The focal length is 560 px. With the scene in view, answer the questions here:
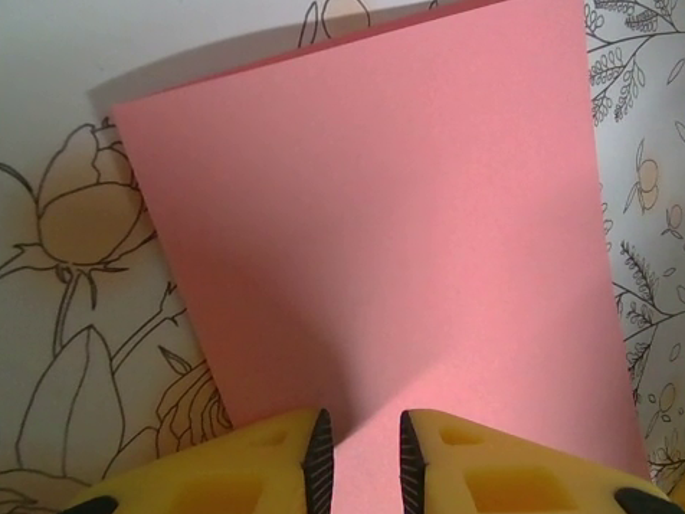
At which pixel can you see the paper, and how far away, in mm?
[379,200], 92 mm

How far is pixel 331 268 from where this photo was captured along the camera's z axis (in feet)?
0.291

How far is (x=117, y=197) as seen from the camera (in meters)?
0.074

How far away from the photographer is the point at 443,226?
0.102 meters

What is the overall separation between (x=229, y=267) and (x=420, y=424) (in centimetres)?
3.6

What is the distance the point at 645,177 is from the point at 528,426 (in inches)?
2.84

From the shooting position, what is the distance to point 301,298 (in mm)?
87

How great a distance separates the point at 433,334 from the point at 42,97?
0.241 feet

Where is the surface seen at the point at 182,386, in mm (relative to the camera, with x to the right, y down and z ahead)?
(-23, 19, 82)

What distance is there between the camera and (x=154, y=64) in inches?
2.89

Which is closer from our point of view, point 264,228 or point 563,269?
point 264,228

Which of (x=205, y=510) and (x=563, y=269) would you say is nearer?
(x=205, y=510)

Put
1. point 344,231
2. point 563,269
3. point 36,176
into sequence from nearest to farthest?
point 36,176
point 344,231
point 563,269

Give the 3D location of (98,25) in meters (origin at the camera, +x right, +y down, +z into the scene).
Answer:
(-0.031, -0.029, 0.069)

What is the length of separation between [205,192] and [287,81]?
20 millimetres

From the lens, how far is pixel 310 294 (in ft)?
0.287

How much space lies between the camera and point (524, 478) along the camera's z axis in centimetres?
7.0

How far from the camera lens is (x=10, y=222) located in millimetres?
67
